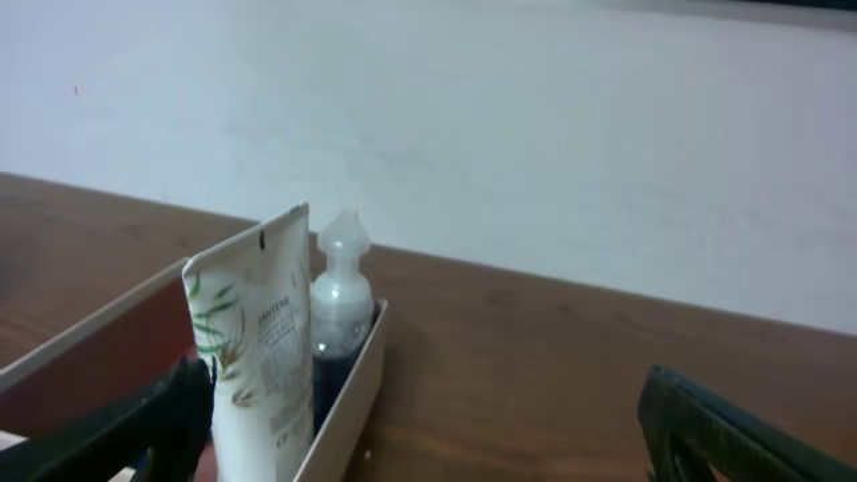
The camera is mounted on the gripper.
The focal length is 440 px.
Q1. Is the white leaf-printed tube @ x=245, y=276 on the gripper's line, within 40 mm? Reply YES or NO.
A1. NO

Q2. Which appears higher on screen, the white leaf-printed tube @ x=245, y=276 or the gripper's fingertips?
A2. the white leaf-printed tube @ x=245, y=276

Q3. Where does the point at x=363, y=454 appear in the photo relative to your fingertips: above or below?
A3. below

